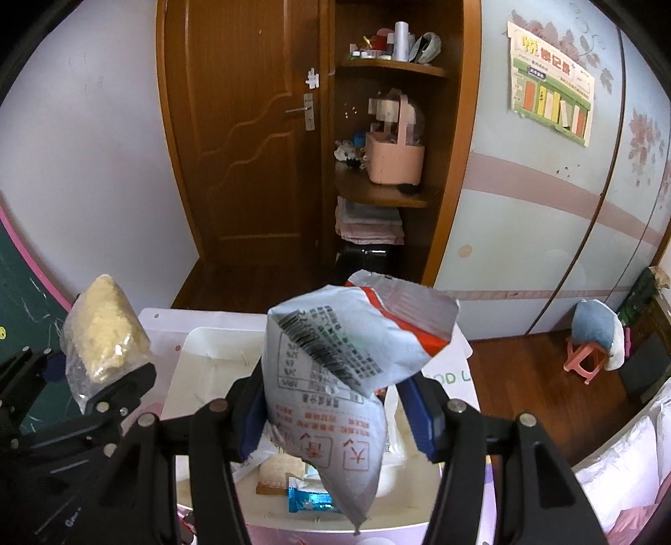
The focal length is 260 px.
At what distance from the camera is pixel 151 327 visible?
426mm

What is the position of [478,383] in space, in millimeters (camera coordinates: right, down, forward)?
(676, 450, 1028)

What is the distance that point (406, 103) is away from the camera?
1.972 ft

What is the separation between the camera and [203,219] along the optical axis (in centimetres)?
139.9

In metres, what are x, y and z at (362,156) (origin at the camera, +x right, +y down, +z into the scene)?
(0.111, -0.553, 0.967)

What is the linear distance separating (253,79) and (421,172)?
0.908 metres

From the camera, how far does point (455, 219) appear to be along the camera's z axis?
0.714 meters

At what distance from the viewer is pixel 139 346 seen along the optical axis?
0.093m

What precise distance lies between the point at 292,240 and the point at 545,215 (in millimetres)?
1318

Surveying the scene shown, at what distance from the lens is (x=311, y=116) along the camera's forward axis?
1012 mm

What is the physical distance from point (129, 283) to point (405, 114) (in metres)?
1.288

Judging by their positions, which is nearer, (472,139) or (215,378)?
(215,378)

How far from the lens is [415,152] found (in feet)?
2.328

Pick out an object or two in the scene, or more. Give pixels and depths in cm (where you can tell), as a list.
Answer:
- tray (197,369): 32.4 cm
- cake bag (103,331)
- small pink stool (583,361)

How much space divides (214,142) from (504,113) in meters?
1.291

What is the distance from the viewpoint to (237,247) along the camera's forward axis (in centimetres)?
153.9

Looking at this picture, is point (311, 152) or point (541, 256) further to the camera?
point (311, 152)

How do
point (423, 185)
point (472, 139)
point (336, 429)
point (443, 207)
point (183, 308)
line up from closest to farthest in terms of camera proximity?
point (336, 429) < point (472, 139) < point (443, 207) < point (423, 185) < point (183, 308)
